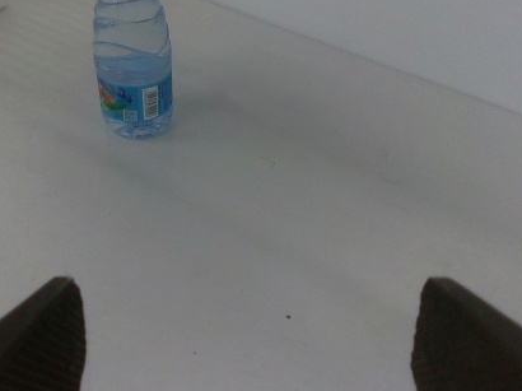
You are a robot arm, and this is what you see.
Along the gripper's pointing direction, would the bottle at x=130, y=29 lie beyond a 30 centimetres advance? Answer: yes
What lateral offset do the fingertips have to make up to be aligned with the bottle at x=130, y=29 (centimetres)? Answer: left: 7.9 centimetres
